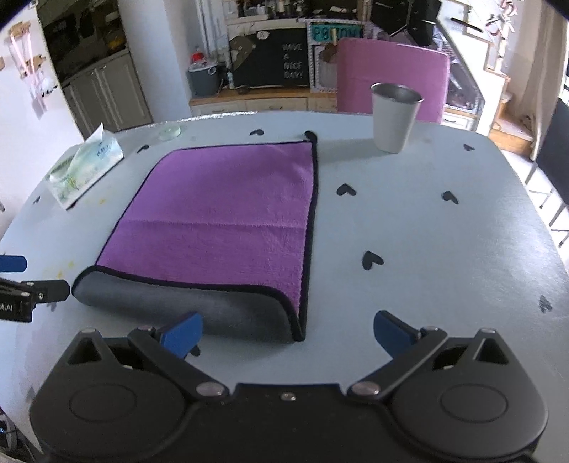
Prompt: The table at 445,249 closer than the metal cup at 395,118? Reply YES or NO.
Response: YES.

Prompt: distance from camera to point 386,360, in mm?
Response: 216

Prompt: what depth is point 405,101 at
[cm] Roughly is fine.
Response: 35

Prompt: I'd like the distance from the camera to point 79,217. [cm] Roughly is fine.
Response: 37

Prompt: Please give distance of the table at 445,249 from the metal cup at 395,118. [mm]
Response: 209

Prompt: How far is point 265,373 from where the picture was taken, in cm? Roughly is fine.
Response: 22

